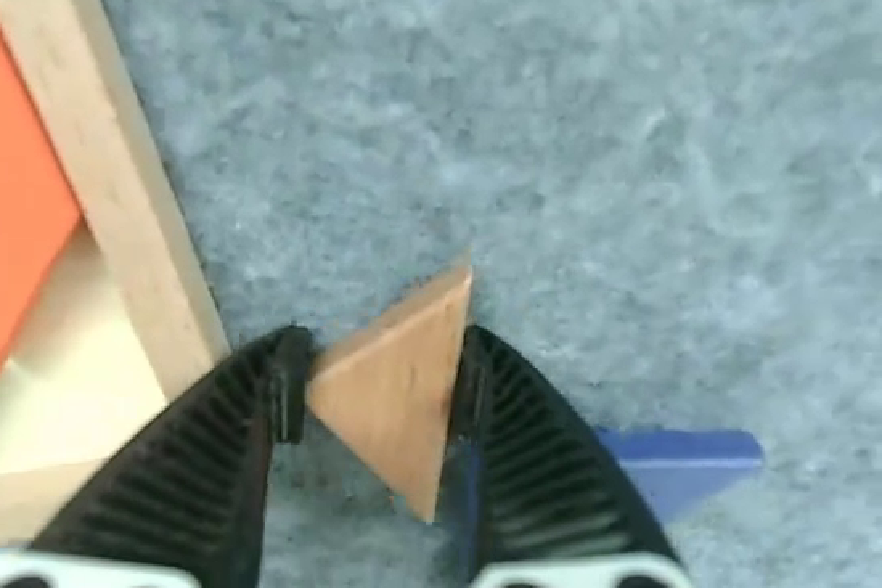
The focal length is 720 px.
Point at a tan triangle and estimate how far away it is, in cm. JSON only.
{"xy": [379, 389], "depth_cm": 11.3}
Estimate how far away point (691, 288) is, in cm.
11.4
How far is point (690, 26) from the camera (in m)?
0.097
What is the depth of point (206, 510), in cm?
8.5
